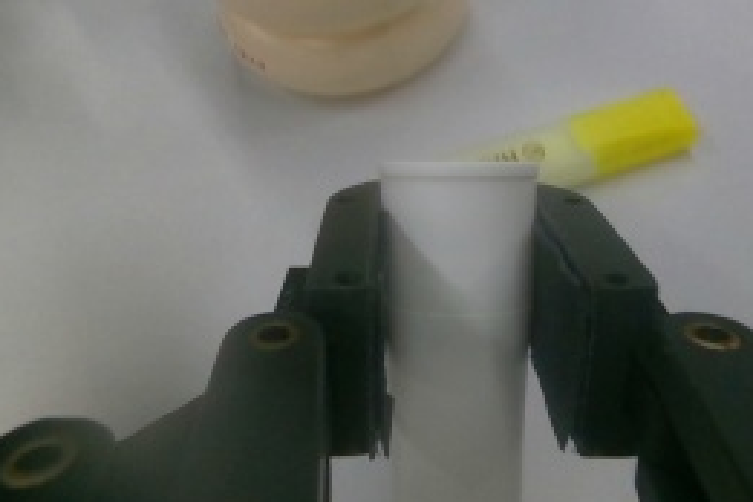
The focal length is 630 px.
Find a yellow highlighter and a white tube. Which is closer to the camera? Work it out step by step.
Yellow highlighter: pixel (639, 131), depth: about 21.3 cm
White tube: pixel (460, 203), depth: about 8.4 cm
Depths: 8.4 < 21.3
Closer: white tube
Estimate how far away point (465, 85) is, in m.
0.25
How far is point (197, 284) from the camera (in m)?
0.21
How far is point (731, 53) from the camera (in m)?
0.24
